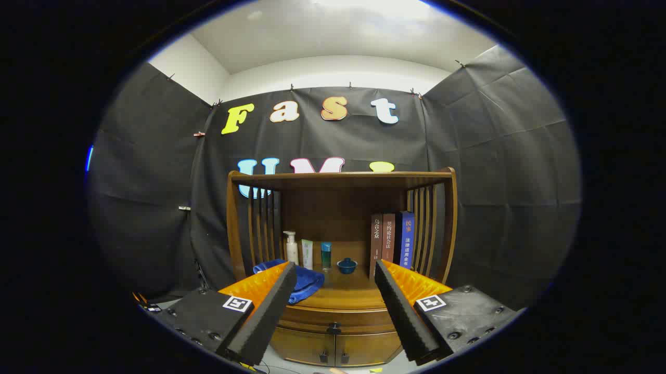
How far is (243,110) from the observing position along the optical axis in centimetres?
115.5

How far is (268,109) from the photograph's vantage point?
1.161 meters

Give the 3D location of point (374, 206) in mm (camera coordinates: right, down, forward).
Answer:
(151, 59, 678)

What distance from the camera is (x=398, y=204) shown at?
67.1 cm

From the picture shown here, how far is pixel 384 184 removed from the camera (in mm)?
501

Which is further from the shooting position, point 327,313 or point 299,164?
point 299,164

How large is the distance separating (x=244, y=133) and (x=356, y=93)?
0.990 meters

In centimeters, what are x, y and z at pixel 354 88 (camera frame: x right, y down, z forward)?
(15.4, -107.2, 122.2)

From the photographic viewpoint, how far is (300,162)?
1077 millimetres

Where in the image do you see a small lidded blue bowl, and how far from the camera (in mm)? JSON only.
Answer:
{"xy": [347, 265], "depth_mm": 561}

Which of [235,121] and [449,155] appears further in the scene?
[235,121]

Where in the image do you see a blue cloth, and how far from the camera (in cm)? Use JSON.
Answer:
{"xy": [307, 283], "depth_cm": 42.1}

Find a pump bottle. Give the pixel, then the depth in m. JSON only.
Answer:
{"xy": [291, 248], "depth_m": 0.605}

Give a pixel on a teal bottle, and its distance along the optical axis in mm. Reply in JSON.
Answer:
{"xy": [326, 256], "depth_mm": 595}

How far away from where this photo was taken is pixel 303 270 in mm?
484

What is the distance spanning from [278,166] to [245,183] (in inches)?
27.53

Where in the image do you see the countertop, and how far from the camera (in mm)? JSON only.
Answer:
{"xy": [348, 291], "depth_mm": 439}

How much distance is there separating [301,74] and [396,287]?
195.7 centimetres

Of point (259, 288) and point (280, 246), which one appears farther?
point (280, 246)

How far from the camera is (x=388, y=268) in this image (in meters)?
0.126

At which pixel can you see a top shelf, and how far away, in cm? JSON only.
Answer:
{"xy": [341, 178], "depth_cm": 38.5}

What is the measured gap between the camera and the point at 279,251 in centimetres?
64.5

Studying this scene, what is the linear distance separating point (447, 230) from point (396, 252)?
9.01 inches
